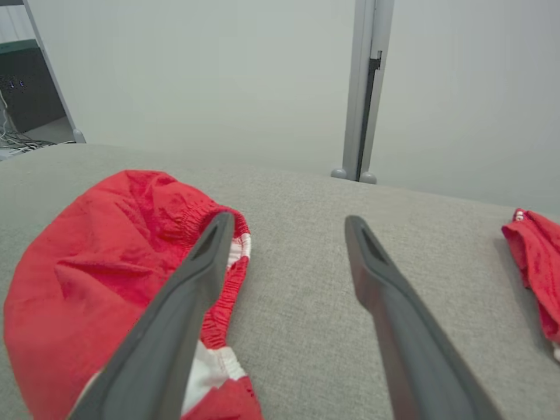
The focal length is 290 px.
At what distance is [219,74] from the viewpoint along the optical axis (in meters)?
0.68

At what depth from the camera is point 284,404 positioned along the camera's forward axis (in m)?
0.16

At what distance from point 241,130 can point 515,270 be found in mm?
643

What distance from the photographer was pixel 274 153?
73.4 cm

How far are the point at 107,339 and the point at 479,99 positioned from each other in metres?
0.63

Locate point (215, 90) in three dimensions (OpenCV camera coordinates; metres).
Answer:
(-0.160, -0.299, 0.707)

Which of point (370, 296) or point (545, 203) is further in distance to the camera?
point (545, 203)

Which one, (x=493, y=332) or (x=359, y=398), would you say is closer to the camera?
(x=359, y=398)

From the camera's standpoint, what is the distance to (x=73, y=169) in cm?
44.7

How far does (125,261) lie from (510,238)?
327mm

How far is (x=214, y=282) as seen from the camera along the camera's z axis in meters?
0.08

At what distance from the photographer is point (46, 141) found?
1.58 metres

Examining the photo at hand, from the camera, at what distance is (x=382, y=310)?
0.07 meters

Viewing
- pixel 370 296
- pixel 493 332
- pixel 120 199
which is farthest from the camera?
pixel 120 199

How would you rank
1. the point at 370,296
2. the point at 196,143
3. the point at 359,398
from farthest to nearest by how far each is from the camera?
the point at 196,143 → the point at 359,398 → the point at 370,296

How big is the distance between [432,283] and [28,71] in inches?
93.39

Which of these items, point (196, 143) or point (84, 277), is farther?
point (196, 143)

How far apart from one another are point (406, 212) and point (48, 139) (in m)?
2.00

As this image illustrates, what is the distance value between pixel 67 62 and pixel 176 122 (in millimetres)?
416

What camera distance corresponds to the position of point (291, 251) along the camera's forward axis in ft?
0.87

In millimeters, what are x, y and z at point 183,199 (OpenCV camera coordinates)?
(-79, -9, 235)

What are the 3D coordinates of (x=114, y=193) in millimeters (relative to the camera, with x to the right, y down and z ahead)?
(-133, -13, 232)

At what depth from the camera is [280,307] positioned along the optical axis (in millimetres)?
215
